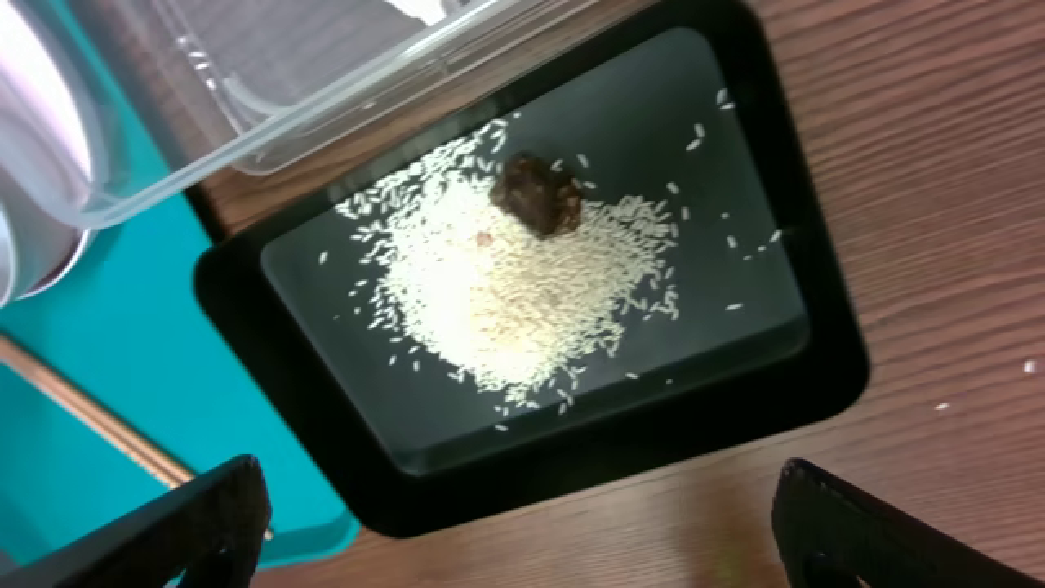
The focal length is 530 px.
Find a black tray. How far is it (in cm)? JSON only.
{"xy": [753, 373], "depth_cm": 27.0}
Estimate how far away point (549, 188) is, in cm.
23.2
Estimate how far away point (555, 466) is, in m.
0.289
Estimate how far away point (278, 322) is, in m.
0.292
